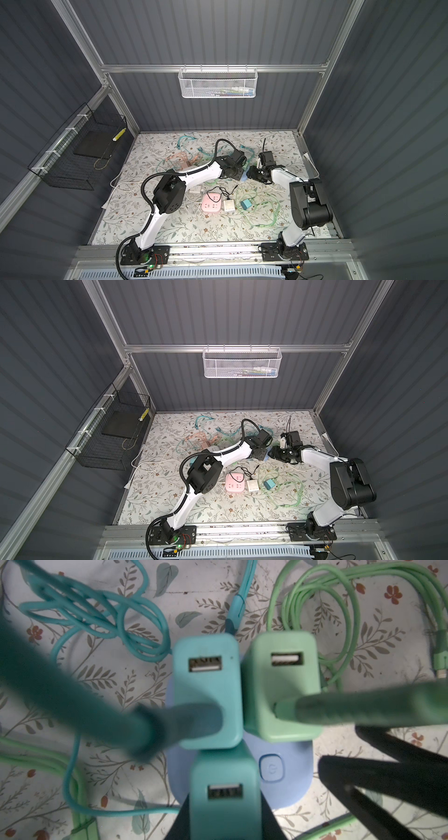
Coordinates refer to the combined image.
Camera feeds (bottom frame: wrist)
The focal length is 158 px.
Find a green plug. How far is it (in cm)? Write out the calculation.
Pixel: (281, 686)
Endpoints: (278, 632), (284, 742)
Size in the image = √((284 − 278)² + (742 − 632)²) = 110 px
Real size ≈ 3.9 cm
Depth = focal length × real size / size in the image = 158 × 3.9 / 110 = 5.6 cm
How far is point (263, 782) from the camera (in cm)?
10.3
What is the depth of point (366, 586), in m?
0.146
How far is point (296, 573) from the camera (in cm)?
14.4
